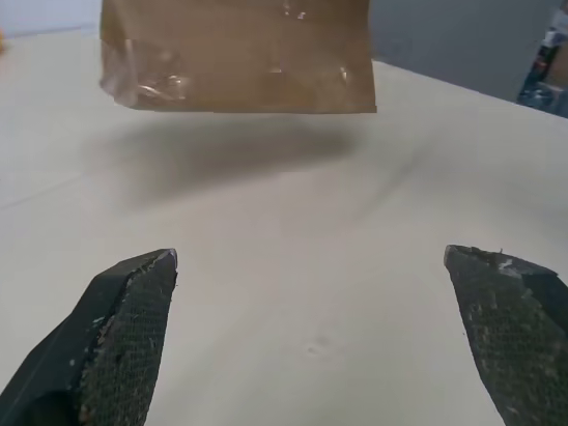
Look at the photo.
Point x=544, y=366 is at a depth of 66 millimeters.
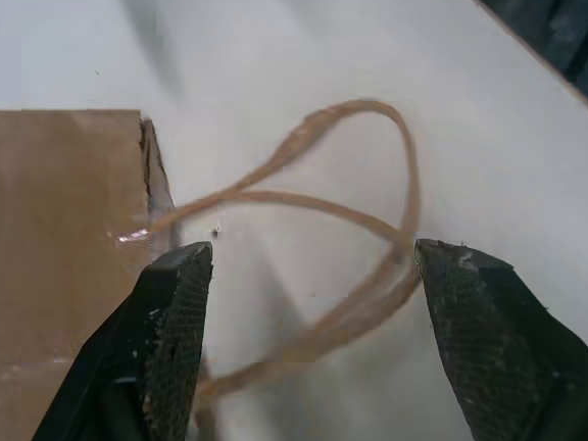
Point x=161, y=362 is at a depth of 65 millimeters.
